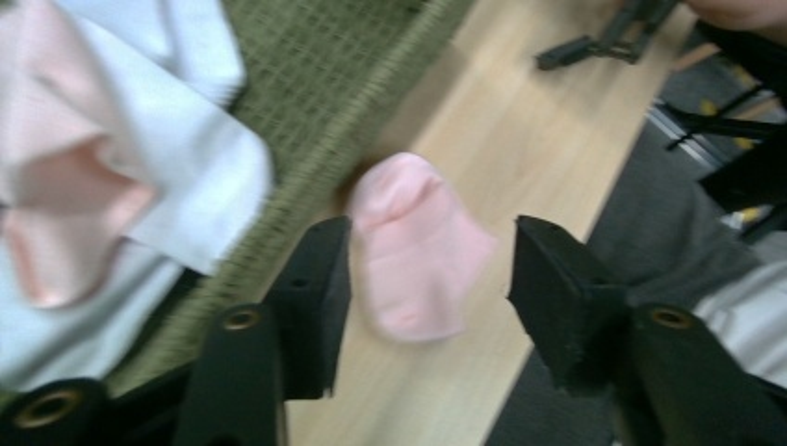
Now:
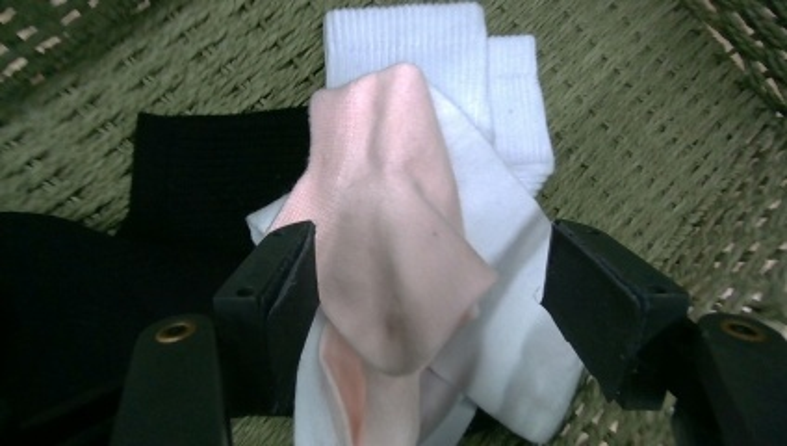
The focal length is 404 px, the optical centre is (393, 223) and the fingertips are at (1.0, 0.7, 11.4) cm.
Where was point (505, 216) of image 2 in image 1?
[183, 116]
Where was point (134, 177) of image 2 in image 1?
out of view
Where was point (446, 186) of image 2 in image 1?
[87, 82]
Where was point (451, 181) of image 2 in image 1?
[104, 84]
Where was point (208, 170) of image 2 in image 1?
out of view
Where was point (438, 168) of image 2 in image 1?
[73, 67]
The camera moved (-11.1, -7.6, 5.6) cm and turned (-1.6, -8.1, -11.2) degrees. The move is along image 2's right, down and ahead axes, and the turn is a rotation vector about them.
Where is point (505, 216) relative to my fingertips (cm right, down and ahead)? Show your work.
Same point in image 1: (183, 116)
Lens distortion: small
Corrected for the turn = (183, 116) rotated by (1.6, 8.1, 11.2) degrees = (273, 79)
Disparity in x = 273 - 505 = -232 px
Pixels from centre = 273 - 393 = -120 px
Depth = (focal length * move right - pixels from centre * move ahead) / disparity = (404 * (-11.1) - (-120) * 5.6) / (-232) = (-4484.4 - (-672)) / (-232) = -3812.4 / (-232) = 16.4 cm
Right of the camera = (x - centre x) * depth / focal length = (505 - 393) * 16.4 / 404 = 4.5 cm
Down from the camera = (y - centre y) * depth / focal length = (216 - 223) * 16.4 / 404 = -0.3 cm
Offset = (right, down, depth) - fingertips = (4.5, -0.3, 16.4) - (1.0, 0.7, 11.4) = (3.5, -1.0, 5.0) cm
Between the fingers? no
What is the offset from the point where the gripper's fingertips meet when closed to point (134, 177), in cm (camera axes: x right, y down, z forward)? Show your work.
Same point in image 1: out of view, so can't triangulate
Depth by eye ~ 15.3 cm
Right of the camera = (x - centre x) * depth / focal length = (134 - 393) * 15.3 / 404 = -9.8 cm
Down from the camera = (y - centre y) * depth / focal length = (177 - 223) * 15.3 / 404 = -1.7 cm
Offset = (right, down, depth) - fingertips = (-9.8, -1.7, 15.3) - (1.0, 0.7, 11.4) = (-10.8, -2.4, 3.9) cm
Between the fingers? no
